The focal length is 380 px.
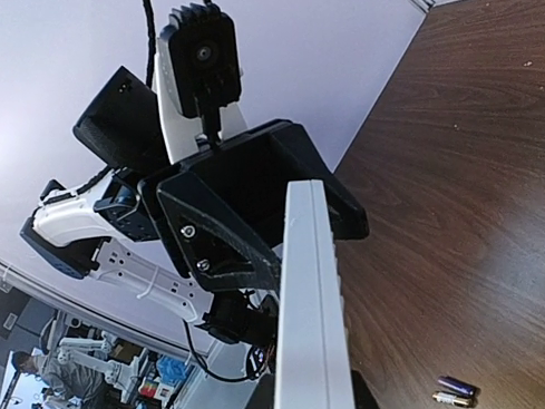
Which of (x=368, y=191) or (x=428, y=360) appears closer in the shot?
(x=428, y=360)

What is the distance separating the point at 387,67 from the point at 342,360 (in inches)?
32.66

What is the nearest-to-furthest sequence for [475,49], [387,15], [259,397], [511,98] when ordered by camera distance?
1. [259,397]
2. [511,98]
3. [475,49]
4. [387,15]

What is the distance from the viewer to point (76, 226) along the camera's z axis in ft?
1.320

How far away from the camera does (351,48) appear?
29.81 inches

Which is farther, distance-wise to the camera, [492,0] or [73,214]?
[492,0]

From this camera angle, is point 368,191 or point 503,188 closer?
point 503,188

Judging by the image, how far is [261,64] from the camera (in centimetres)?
72.8

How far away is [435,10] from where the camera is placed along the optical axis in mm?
690

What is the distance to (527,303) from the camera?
287 millimetres

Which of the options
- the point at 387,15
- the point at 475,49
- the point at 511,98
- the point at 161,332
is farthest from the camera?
the point at 161,332

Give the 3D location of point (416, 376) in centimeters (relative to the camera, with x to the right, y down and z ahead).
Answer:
(15.3, 19.0, 36.4)

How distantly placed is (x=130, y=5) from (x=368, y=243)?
624mm

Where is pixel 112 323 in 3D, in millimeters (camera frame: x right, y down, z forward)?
(-377, 279, 804)

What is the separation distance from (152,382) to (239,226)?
1.021 metres

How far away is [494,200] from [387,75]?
1.667 feet

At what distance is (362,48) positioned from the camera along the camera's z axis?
0.762 metres

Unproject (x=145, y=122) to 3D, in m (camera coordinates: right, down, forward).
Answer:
(-0.090, -0.057, 0.252)

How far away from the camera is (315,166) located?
0.594 ft

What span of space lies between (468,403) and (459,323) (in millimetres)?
89

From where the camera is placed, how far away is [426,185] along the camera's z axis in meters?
0.496

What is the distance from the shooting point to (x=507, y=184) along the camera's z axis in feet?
1.200

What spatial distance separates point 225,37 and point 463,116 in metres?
0.431
